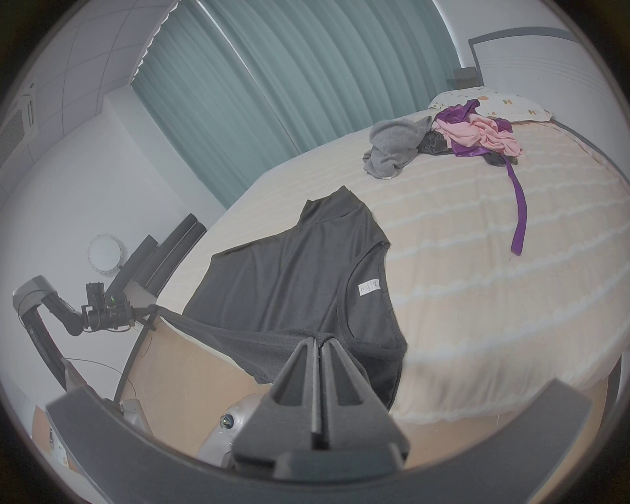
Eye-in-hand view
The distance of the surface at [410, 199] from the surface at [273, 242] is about 35.0 centimetres.
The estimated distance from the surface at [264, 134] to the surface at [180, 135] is 132.9 centimetres.
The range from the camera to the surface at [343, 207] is 39.0 centimetres.
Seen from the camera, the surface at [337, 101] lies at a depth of 116.3 centimetres.
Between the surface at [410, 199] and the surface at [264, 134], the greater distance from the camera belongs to the surface at [264, 134].
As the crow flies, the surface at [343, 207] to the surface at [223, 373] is 103.3 centimetres.
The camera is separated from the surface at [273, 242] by 45.4 centimetres.
